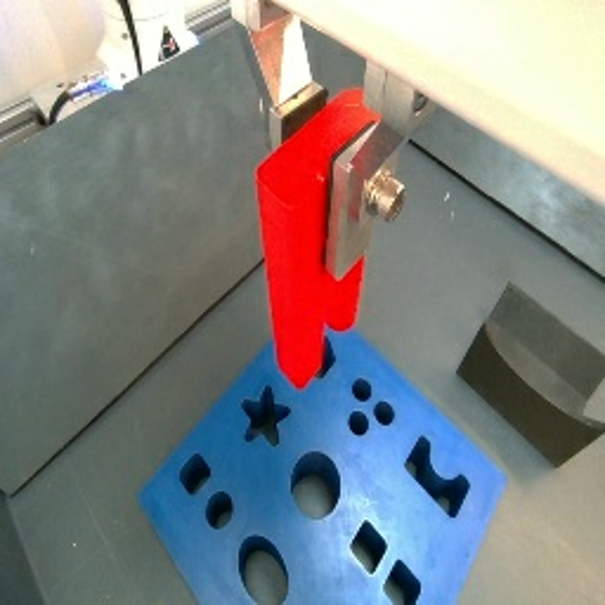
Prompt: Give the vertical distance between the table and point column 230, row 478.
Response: About 4.9 cm

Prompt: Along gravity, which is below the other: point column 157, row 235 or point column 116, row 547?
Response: Point column 116, row 547

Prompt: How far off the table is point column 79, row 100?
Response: About 10.2 cm

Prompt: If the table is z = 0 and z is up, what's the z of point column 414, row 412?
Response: About 5.0 cm

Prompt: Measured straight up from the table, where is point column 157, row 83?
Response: About 15.6 cm

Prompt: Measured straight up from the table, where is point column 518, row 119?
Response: About 33.7 cm

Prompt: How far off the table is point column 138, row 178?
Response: About 11.2 cm

